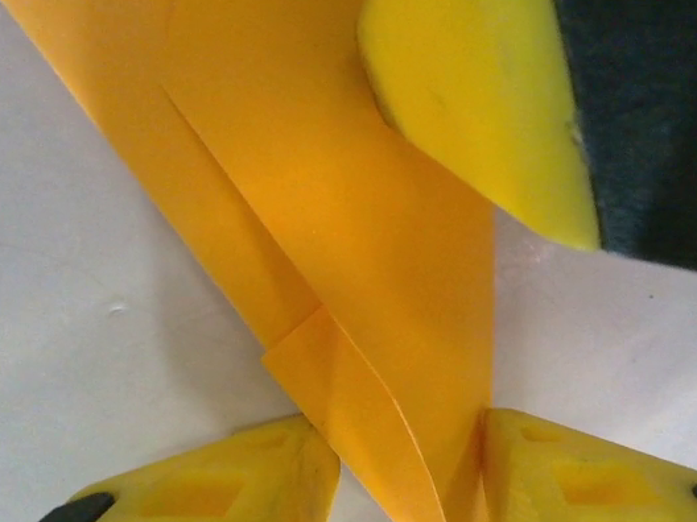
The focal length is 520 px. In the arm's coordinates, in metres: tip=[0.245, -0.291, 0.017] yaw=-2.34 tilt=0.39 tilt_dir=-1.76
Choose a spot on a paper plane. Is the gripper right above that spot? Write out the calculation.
Paper plane: at (353, 257)
Spot straight below the gripper: (401, 436)
Offset right in the picture ~ -0.009 m
Offset up in the picture ~ 0.035 m
Picture right, in the arm's axes = (cos(yaw), sin(yaw)) = (cos(-2.34), sin(-2.34)) = (-0.696, -0.718)
Picture up, in the arm's axes = (-sin(yaw), cos(yaw)) = (0.718, -0.696)
Move = offset right * picture right + offset up * picture up = -0.009 * (-0.696, -0.718) + 0.035 * (0.718, -0.696) = (0.031, -0.018) m
Goal = tip + move = (0.245, -0.291) + (0.031, -0.018) = (0.276, -0.309) m
Length of the move = sqrt(0.031**2 + (-0.018)**2) = 0.036 m
Lined up (within 0.02 m)? 0.036 >= 0.02, so no
